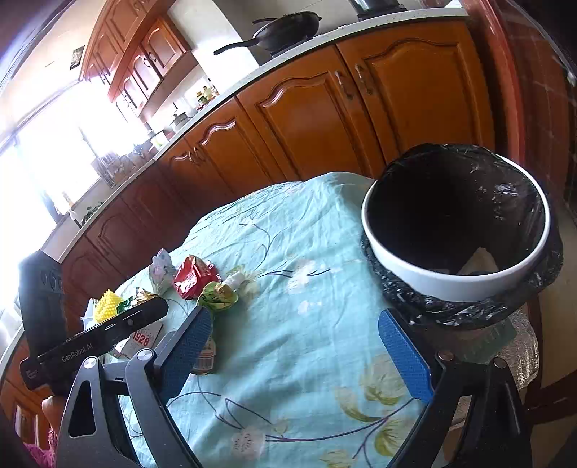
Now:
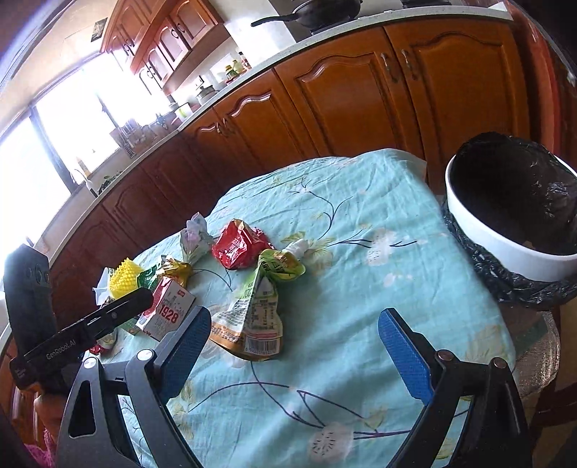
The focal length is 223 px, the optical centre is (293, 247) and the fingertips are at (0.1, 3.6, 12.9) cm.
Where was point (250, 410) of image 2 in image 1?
[196, 414]
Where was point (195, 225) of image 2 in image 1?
[160, 261]
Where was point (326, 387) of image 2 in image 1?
[241, 397]
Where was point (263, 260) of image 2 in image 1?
[202, 293]
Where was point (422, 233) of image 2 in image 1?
[337, 260]
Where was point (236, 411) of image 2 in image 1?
[187, 415]
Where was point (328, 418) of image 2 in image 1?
[246, 422]
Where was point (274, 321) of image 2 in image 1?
[211, 343]
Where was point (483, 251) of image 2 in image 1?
[391, 276]
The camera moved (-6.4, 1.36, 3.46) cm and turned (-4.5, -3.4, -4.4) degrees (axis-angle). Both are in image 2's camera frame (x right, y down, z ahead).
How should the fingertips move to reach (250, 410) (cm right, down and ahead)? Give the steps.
Same point in image 1: (196, 414)
Lens distortion: too large to triangulate
Estimated depth ≈ 14.1 cm
Right of the camera ≈ -3.5 cm
Down from the camera ≈ 13.2 cm
Offset = (right, down, depth) - fingertips = (-3.5, 13.2, 14.1) - (0.1, 3.6, 12.9) = (-3.6, 9.6, 1.2) cm
Would closing now pinch that exact spot? no
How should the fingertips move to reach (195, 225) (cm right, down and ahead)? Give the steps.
Same point in image 1: (160, 261)
Lens distortion: too large to triangulate
Estimated depth ≈ 33.1 cm
Right of the camera ≈ -15.6 cm
Down from the camera ≈ -3.4 cm
Offset = (right, down, depth) - fingertips = (-15.6, -3.4, 33.1) - (0.1, 3.6, 12.9) = (-15.7, -7.0, 20.2) cm
Would closing now pinch that exact spot? no
